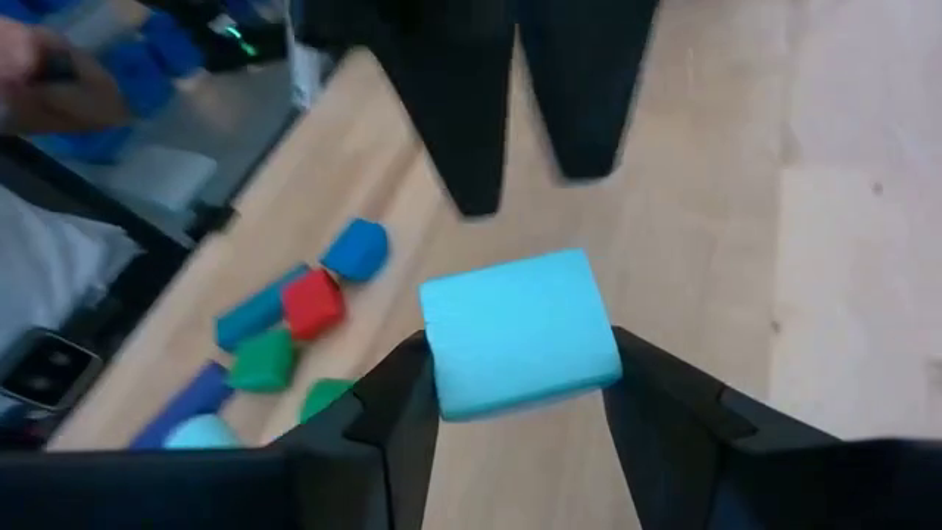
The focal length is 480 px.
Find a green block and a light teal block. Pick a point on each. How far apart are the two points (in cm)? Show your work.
Green block: pixel (259, 374), depth ≈ 26.1 cm
Light teal block: pixel (518, 329), depth ≈ 9.8 cm
Offset across the image ≈ 13.5 cm
Depth offset = 26.1 − 9.8 = 16.3 cm
Total distance = √(offset across the image² + depth offset²) = √(13.5² + 16.3²) = 21.2 cm
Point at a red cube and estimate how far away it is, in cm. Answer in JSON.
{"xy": [312, 296], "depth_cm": 28.3}
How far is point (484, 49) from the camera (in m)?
0.134
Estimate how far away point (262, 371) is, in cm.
26.2
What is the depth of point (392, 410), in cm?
6.9
